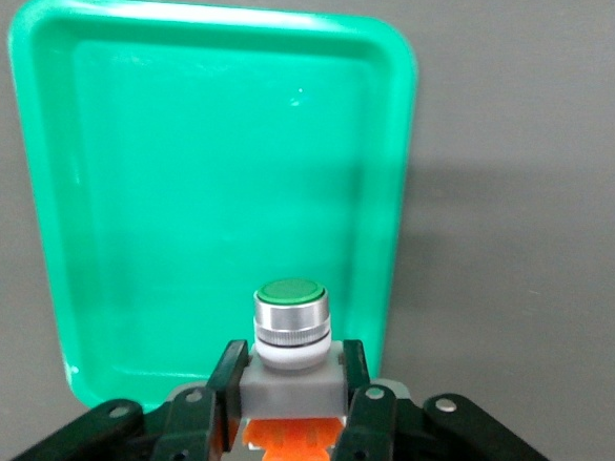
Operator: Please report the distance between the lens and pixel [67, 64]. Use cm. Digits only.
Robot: 28.9
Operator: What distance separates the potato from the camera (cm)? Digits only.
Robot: potato not visible
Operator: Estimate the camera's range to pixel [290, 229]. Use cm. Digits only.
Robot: 33.2
